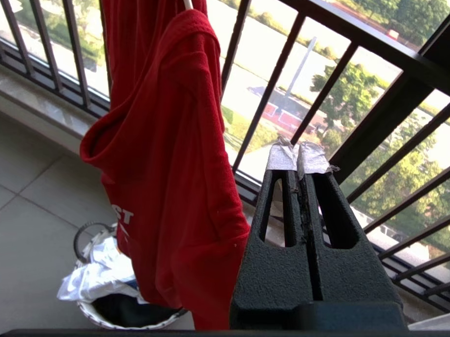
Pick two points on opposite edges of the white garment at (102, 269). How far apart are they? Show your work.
Physical span: about 16.6 cm
Edges: (102, 296), (103, 240)
Apparent span = sqrt((103 - 102)^2 + (296 - 240)^2) = 56 px
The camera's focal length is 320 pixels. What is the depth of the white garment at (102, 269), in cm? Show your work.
Distance = focal length * physical span / apparent span = 320 * 16.6 / 56 = 94.9 cm
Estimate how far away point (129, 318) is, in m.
0.917
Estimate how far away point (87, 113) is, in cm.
119.9
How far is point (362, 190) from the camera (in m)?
0.960
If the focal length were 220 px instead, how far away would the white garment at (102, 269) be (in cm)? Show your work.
Distance = focal length * physical span / apparent span = 220 * 16.6 / 56 = 65.2 cm
